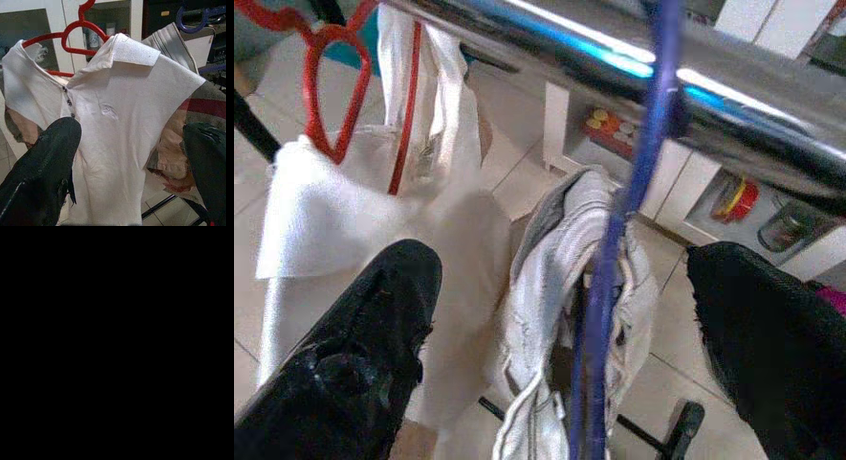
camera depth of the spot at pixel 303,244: 0.16 meters
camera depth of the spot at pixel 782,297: 0.07 meters
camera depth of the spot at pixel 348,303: 0.07 meters
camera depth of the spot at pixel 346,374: 0.06 meters
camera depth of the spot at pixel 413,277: 0.09 meters
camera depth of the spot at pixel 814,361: 0.06 meters
